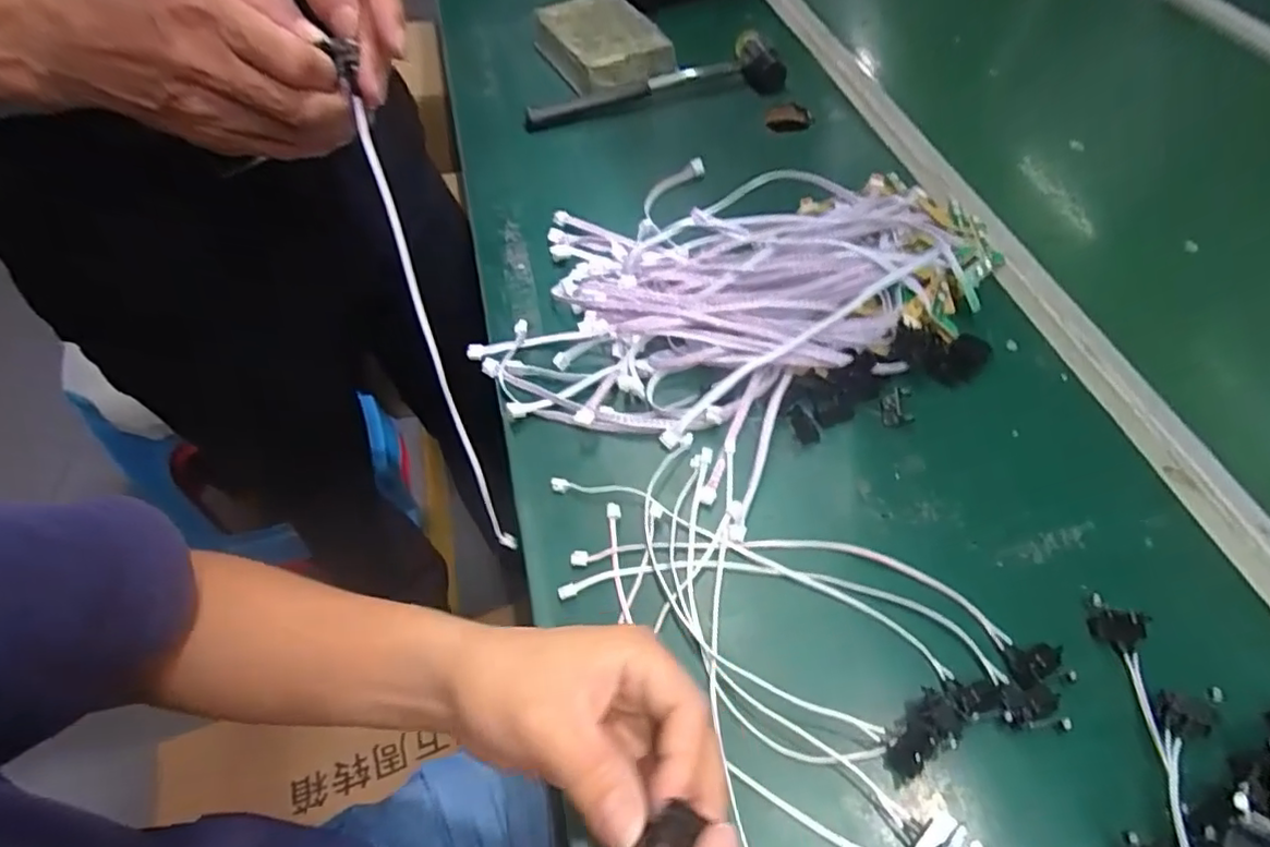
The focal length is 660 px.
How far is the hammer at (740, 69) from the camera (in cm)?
68.4
